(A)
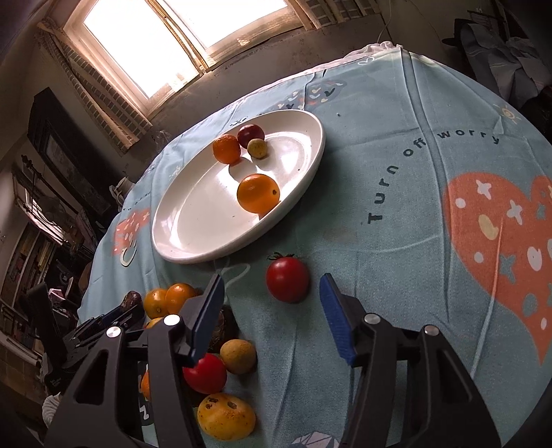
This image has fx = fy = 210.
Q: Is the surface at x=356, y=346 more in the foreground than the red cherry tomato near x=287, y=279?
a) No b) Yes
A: b
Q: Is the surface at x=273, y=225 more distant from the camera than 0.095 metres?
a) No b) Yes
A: b
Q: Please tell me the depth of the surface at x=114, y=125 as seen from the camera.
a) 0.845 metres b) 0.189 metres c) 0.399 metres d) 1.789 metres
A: a
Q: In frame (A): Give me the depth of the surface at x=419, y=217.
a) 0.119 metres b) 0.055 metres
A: a
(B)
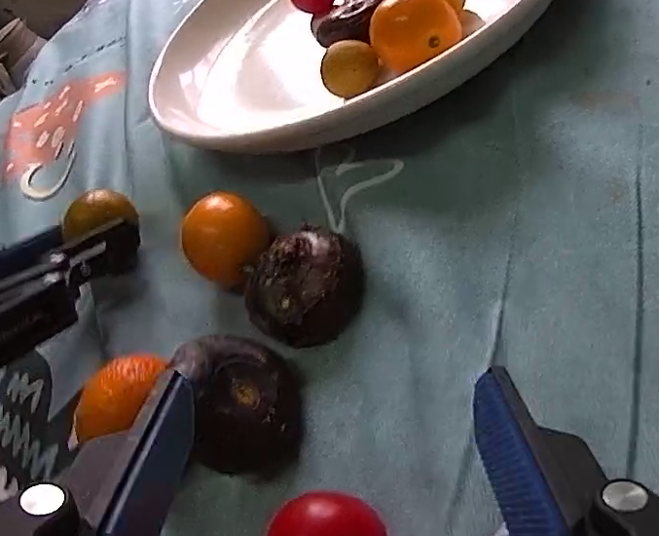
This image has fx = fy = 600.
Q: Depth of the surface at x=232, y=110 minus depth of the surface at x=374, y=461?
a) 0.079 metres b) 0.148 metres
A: b
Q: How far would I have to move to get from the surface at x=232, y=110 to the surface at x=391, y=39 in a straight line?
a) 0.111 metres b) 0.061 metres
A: a
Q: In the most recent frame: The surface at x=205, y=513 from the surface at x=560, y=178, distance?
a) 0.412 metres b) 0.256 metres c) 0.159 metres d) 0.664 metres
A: c
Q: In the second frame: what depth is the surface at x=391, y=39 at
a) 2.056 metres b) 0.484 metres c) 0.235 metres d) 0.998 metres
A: c
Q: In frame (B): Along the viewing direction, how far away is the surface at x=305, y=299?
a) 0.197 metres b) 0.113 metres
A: a
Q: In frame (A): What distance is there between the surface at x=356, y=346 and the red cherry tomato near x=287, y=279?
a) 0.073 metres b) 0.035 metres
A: a
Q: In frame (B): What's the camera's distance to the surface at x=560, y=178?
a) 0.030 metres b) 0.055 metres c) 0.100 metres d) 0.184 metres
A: d
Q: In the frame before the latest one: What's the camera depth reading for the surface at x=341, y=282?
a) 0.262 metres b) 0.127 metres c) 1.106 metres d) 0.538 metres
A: b
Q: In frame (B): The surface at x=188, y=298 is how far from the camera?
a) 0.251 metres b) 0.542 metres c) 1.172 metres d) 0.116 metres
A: a
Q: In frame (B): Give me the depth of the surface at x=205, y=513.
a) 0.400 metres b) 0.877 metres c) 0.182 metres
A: c
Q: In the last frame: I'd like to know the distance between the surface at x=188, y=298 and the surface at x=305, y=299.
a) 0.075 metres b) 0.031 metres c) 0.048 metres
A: a
